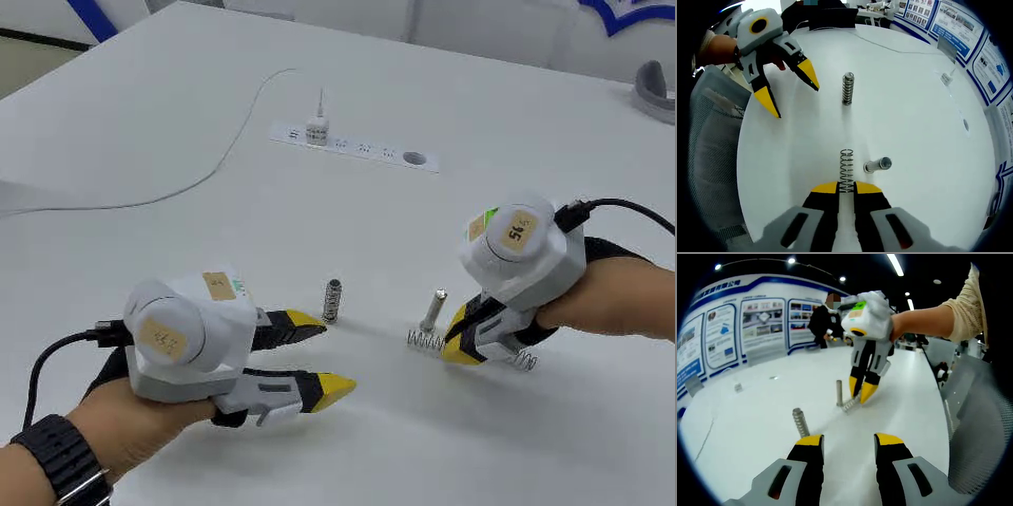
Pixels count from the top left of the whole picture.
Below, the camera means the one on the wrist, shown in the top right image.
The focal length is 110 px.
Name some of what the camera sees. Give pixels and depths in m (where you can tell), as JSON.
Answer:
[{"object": "loose spring", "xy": [846, 167], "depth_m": 0.139}, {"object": "mesh chair", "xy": [708, 158]}, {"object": "bare pin", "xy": [876, 165], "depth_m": 0.096}]

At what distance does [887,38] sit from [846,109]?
439 mm

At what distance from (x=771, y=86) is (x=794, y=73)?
0.196 ft

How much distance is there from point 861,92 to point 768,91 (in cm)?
15.0

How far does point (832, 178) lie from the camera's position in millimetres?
132

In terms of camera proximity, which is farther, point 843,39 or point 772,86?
point 843,39

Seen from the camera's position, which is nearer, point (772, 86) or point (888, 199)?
point (888, 199)

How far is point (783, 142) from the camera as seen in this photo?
14.6cm

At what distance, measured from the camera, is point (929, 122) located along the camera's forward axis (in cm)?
17.6

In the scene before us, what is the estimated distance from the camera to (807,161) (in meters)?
0.14

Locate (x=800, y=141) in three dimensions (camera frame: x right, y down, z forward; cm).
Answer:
(-6.6, 1.6, 14.9)

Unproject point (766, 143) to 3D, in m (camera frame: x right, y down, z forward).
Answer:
(-0.129, 0.023, 0.142)

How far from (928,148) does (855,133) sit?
135mm

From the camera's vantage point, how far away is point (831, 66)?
0.22 meters

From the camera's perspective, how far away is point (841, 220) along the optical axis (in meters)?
0.11

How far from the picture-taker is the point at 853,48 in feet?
0.85

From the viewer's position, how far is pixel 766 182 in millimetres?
119

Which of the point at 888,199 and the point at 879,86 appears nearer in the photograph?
the point at 888,199
